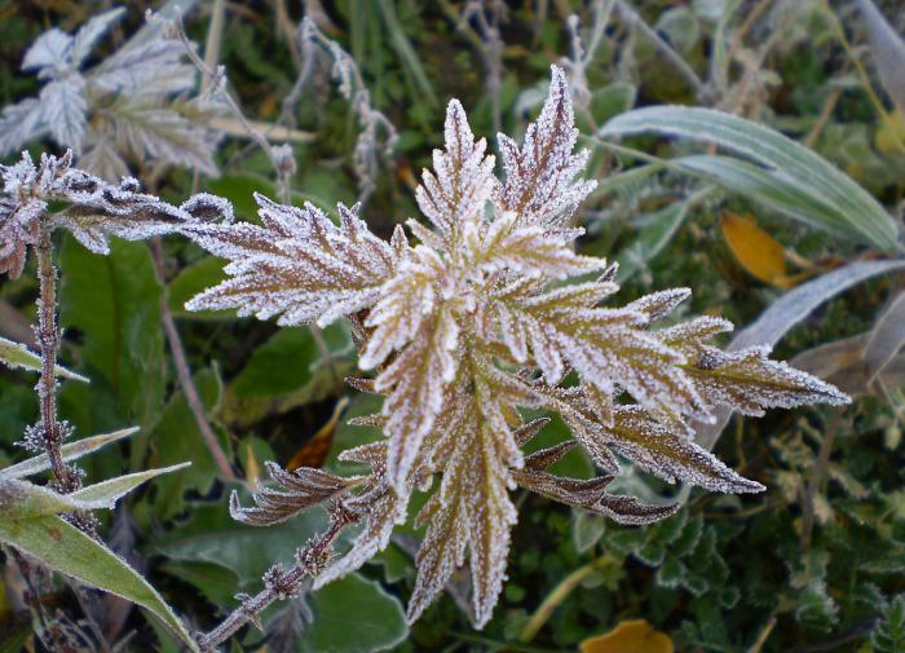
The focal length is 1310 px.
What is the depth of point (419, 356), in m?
0.238
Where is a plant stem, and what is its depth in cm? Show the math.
Pixel: (51, 362)
Edges: (45, 230), (61, 489)
Span in pixels = √((61 - 45)² + (489 - 230)²) = 259 px
Physical span ≈ 5.5 cm
Distance = focal length × physical span / span in pixels = 1310 × 5.5 / 259 = 27.8 cm
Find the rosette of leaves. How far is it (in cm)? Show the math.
Pixel: (490, 352)
Edges: (190, 233), (837, 404)
Span in pixels = √((837 - 190)² + (404 - 233)²) = 669 px
Physical span ≈ 12.9 cm
Distance = focal length × physical span / span in pixels = 1310 × 12.9 / 669 = 25.3 cm
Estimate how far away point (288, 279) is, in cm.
25.2
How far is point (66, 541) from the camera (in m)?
0.281
